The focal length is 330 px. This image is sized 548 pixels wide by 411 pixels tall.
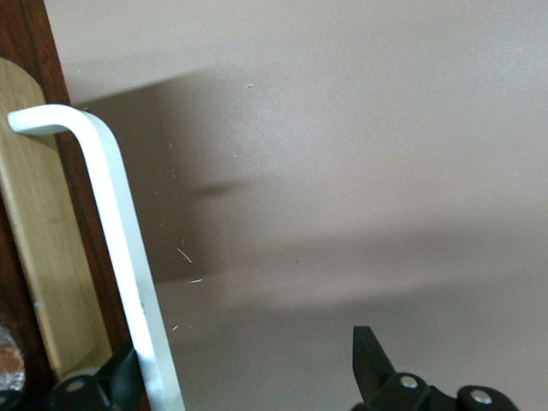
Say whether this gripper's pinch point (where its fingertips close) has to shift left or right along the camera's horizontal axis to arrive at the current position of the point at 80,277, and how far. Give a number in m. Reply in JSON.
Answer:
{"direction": "left", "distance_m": 0.074}

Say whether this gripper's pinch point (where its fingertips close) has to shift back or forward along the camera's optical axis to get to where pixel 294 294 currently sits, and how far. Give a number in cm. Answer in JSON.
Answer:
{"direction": "forward", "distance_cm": 11.7}

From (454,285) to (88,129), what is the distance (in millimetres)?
275

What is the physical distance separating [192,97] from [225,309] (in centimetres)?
18.1

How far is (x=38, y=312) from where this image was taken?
12.3 cm

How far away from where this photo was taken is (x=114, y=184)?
122 millimetres

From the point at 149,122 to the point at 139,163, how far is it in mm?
36

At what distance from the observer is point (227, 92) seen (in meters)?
0.268

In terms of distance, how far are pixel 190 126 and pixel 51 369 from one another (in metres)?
0.197

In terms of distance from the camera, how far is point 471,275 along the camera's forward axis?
10.49 inches

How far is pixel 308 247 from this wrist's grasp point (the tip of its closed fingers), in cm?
12.2

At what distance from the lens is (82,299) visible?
0.461ft

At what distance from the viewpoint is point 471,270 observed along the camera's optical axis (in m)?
0.266

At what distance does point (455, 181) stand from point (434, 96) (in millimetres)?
68

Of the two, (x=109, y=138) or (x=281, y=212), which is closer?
(x=109, y=138)

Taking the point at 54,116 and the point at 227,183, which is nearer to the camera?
the point at 54,116

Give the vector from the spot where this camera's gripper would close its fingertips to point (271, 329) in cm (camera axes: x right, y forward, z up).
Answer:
(0.5, 12.3, -4.2)

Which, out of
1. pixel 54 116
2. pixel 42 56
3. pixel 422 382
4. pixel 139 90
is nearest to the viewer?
pixel 422 382

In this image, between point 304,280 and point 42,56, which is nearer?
point 42,56

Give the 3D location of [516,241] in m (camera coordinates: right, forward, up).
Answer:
(0.190, 0.261, -0.026)

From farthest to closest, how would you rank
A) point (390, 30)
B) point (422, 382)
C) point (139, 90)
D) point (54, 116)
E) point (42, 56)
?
1. point (139, 90)
2. point (390, 30)
3. point (42, 56)
4. point (54, 116)
5. point (422, 382)

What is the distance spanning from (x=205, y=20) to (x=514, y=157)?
265mm

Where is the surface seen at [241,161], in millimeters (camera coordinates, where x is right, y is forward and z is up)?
(-29, 273, 39)

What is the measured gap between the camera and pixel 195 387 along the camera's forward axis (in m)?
0.298

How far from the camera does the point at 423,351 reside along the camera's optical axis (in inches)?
10.89

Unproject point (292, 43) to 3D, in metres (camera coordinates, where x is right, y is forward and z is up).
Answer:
(0.012, 0.260, 0.131)

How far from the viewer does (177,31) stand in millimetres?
266
